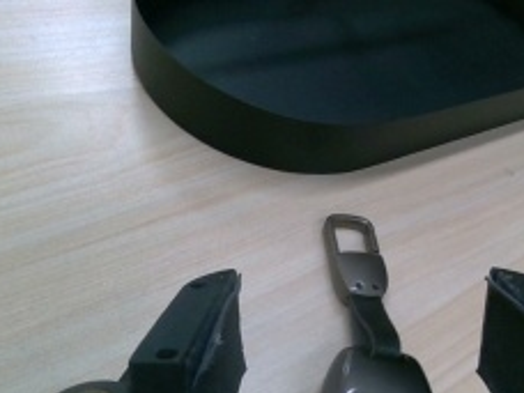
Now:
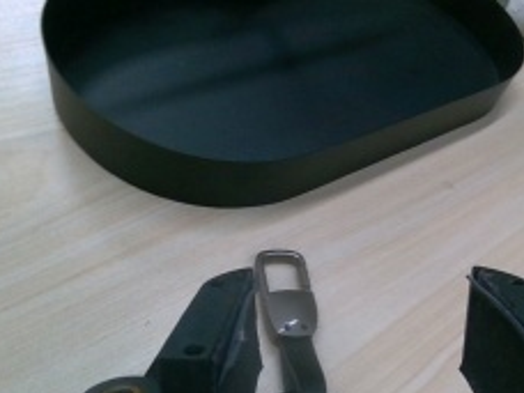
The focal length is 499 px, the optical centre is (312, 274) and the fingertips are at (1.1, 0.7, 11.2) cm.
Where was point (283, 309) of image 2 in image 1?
[354, 269]
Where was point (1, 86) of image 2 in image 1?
[87, 44]
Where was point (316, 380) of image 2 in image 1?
[389, 336]
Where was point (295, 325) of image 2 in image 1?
[366, 284]
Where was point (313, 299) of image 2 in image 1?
[383, 263]
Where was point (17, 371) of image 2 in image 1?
[93, 304]
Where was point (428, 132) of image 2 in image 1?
[489, 121]
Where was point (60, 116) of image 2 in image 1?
[138, 71]
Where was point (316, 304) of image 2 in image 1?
[385, 268]
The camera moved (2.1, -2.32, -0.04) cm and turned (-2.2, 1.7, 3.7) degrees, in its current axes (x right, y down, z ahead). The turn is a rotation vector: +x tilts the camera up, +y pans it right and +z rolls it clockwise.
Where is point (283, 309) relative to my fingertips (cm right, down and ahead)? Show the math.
Same point in image 1: (354, 269)
Lens distortion: small
Without the rotation = (354, 269) rotated by (2.2, -1.7, -3.7) degrees = (338, 248)
Shift in y = 248 - 309 = -61 px
Pixels from centre = 248 - 274 = -26 px
Depth = (focal length * move down - pixels from centre * move ahead) / shift = (499 * (-2.32) - (-26) * (-0.04)) / (-61) = (-1157.68 - 1.04) / (-61) = -1158.72 / (-61) = 19.0 cm
Right of the camera = (x - centre x) * depth / focal length = (283 - 312) * 19.0 / 499 = -1.1 cm
Down from the camera = (y - centre y) * depth / focal length = (309 - 274) * 19.0 / 499 = 1.3 cm
Offset = (right, down, depth) - fingertips = (-1.1, 1.3, 19.0) - (1.1, 0.7, 11.2) = (-2.2, 0.6, 7.8) cm
If I closed now, would that point be between the fingertips? no
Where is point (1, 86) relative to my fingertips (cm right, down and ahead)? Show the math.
Same point in image 1: (87, 44)
Lens distortion: small
Without the rotation = (87, 44) rotated by (2.2, -1.7, -3.7) degrees = (49, 33)
Shift in y = 33 - 86 = -53 px
Pixels from centre = 33 - 274 = -241 px
Depth = (focal length * move down - pixels from centre * move ahead) / shift = (499 * (-2.32) - (-241) * (-0.04)) / (-53) = (-1157.68 - 9.64) / (-53) = -1167.32 / (-53) = 22.0 cm
Right of the camera: about -13.9 cm
Down from the camera: about -8.5 cm
Offset = (right, down, depth) - fingertips = (-13.9, -8.5, 22.0) - (1.1, 0.7, 11.2) = (-15.0, -9.2, 10.8) cm
If I closed now, would that point be between the fingertips? no
